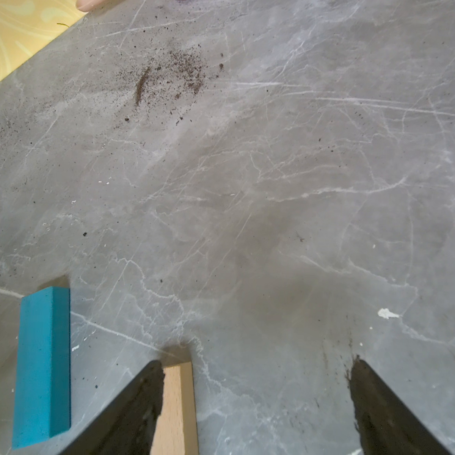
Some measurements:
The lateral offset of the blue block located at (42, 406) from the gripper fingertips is 5.4 inches to the left.
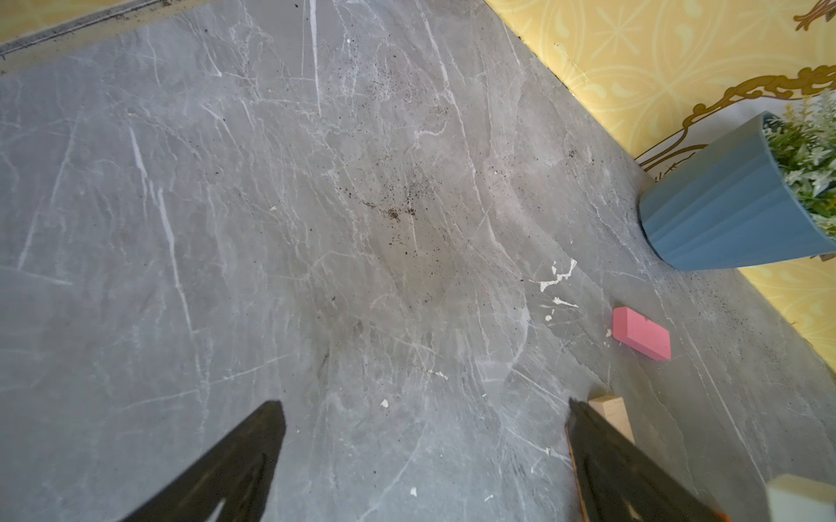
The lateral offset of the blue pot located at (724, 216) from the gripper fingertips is 11.4 inches to the right.
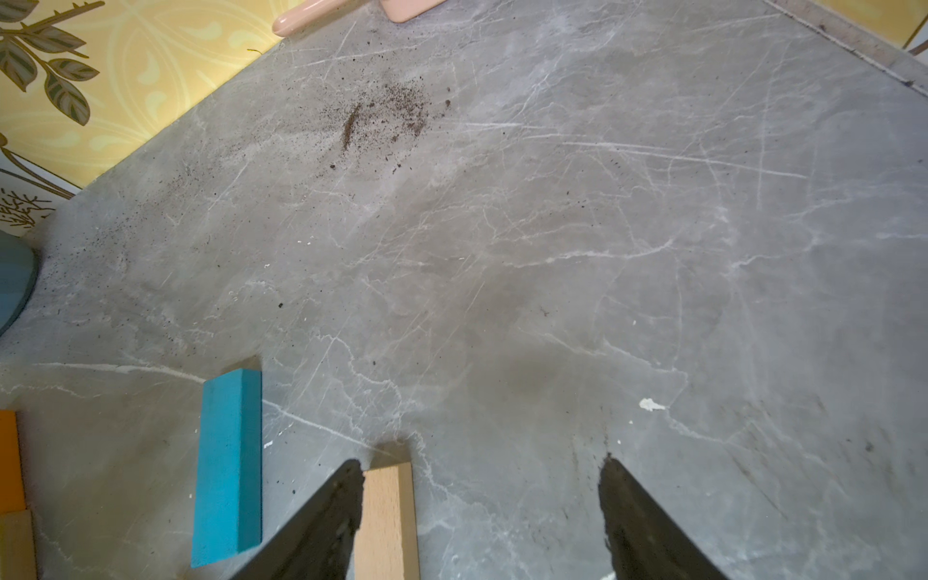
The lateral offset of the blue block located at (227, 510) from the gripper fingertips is 5.3 inches to the left.
